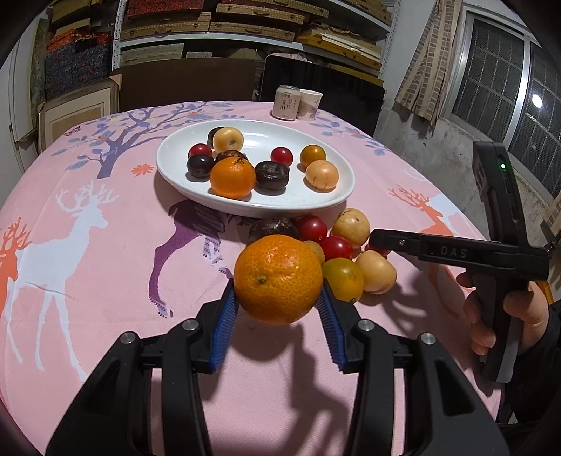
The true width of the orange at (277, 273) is 1.7 inches.
